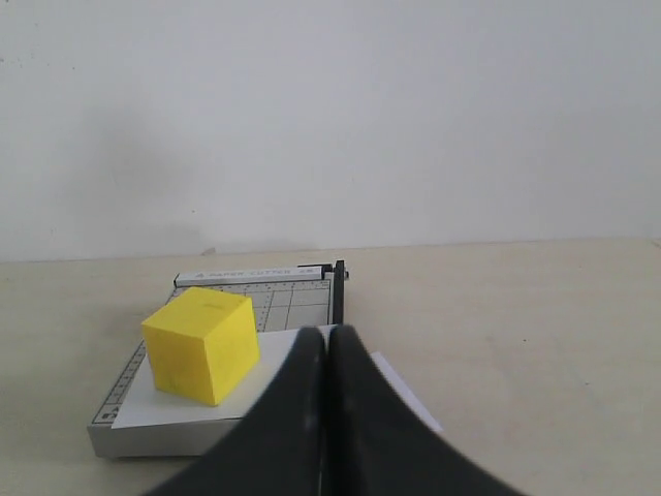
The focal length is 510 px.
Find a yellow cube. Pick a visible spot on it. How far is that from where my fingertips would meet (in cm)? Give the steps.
Where the fingertips would meet: pixel (326, 362), depth: about 12.0 cm
Yellow cube: pixel (200, 338), depth: about 36.4 cm
Ahead = object depth - fingertip depth = 36.4 - 12.0 = 24.4 cm
Right of the fingertips: about -9.1 cm
Down from the fingertips: about 4.8 cm
Distance = sqrt(ahead^2 + right^2 + down^2) = sqrt(24.4^2 + (-9.1)^2 + 4.8^2) = 26.5 cm
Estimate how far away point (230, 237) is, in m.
0.710
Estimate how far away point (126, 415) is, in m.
0.384
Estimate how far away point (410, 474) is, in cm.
6.3
